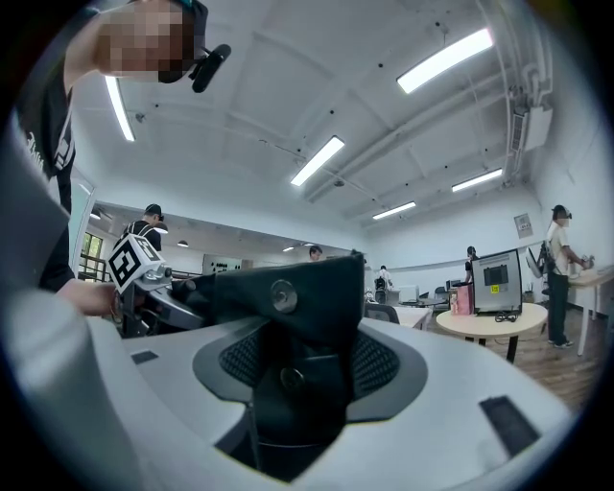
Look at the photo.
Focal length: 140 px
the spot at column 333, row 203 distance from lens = 4.53 metres
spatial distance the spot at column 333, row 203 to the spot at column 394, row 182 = 1.93 metres
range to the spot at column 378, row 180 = 3.32 metres
